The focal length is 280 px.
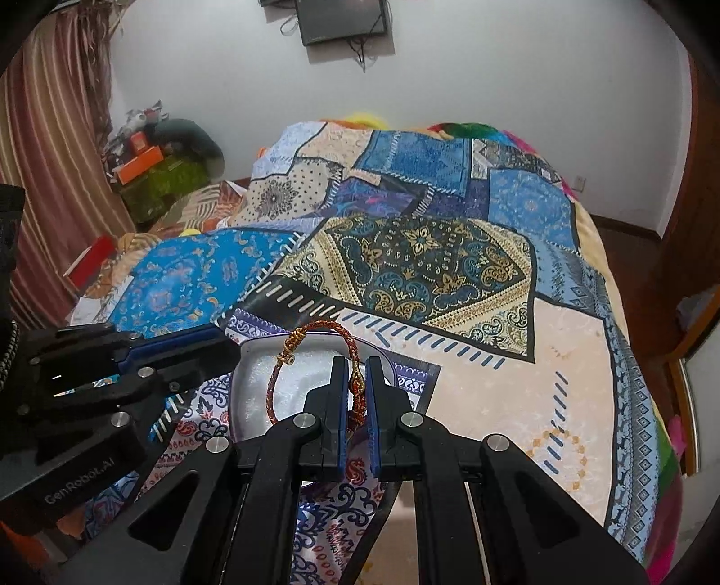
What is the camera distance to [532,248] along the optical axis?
250 millimetres

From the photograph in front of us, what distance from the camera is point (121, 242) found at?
2.580 ft

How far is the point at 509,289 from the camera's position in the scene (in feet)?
0.74

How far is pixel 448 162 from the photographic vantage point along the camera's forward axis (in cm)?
56.1

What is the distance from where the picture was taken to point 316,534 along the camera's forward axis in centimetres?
10.3

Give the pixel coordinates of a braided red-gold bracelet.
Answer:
(314, 335)

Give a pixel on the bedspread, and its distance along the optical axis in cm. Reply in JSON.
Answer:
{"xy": [428, 251], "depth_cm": 24.4}

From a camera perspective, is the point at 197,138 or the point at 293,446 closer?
the point at 293,446

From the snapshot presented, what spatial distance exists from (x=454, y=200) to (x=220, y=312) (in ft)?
1.47

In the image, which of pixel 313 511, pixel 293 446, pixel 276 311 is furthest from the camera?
pixel 276 311

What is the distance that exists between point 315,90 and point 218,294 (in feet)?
4.34

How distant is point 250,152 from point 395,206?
1.43m

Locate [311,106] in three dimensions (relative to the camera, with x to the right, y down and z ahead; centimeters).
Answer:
(-19.9, -96.9, 116.3)

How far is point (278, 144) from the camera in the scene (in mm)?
605

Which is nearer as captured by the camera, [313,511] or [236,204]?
[313,511]

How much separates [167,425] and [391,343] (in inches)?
7.26

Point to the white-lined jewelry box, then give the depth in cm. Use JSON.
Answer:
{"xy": [252, 383], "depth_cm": 15.4}

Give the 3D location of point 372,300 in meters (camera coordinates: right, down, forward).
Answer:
(0.018, 0.002, 0.230)

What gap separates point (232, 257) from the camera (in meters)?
0.29

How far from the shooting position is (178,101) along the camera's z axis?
116.6 cm
